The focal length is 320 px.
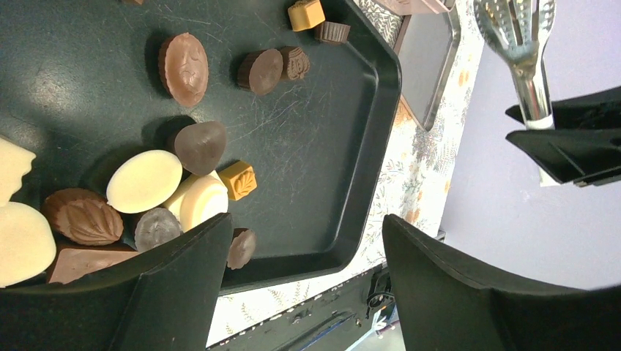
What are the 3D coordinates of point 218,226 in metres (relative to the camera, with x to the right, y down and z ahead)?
(-0.038, 0.019, 0.126)

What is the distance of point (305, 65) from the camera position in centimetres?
24.0

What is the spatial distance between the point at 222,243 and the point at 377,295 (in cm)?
41.5

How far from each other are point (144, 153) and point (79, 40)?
5.7cm

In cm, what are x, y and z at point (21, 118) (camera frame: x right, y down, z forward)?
(-12.3, -2.6, 13.2)

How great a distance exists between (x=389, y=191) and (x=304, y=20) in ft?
0.97

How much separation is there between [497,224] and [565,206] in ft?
0.45

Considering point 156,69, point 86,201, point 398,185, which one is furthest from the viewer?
point 398,185

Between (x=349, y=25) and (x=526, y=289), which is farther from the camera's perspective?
(x=349, y=25)

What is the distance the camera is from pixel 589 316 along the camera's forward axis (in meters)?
0.04

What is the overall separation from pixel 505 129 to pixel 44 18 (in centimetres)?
81.5

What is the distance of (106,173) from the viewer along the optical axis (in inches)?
6.40

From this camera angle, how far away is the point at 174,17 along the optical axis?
17.1 cm

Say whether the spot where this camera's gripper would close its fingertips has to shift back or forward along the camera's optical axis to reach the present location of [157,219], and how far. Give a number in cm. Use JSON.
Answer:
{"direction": "forward", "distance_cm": 2.2}

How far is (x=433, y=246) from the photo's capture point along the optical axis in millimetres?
101

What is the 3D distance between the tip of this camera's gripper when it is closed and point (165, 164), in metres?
0.08

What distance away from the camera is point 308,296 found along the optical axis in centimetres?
35.1

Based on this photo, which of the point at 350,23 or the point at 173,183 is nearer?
the point at 173,183

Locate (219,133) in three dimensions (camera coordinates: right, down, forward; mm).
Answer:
(-56, -28, 191)

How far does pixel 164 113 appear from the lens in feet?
0.59

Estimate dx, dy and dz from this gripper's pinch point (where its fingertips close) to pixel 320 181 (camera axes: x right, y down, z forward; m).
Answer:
(0.010, -0.016, 0.168)

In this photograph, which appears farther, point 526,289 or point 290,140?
point 290,140

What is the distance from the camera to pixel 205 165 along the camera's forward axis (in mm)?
187

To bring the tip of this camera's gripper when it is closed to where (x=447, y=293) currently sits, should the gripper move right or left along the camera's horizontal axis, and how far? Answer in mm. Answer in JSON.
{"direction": "right", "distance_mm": 37}

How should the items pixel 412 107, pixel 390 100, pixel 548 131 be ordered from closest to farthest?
pixel 548 131 < pixel 390 100 < pixel 412 107

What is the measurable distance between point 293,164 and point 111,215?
5.96 inches

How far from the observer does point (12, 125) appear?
13.0 cm
